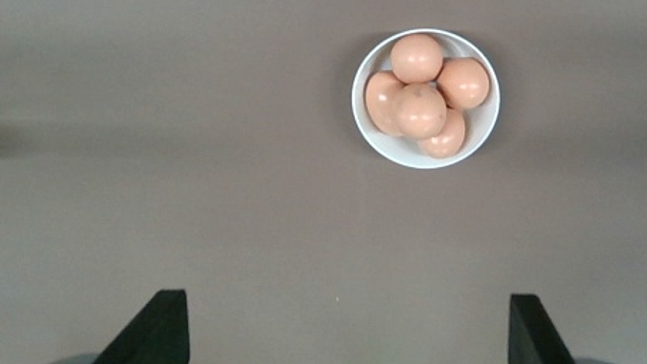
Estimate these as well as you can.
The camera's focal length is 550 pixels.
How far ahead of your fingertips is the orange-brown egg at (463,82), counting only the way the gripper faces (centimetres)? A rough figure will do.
28 cm in the pointing direction.

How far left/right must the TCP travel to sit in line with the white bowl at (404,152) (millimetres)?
About 26 mm to the right.

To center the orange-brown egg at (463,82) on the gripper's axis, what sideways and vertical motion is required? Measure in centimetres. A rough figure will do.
You'd move 7 cm to the right and 5 cm up.

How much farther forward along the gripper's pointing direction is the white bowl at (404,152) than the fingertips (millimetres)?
Roughly 310 mm ahead of the tips.

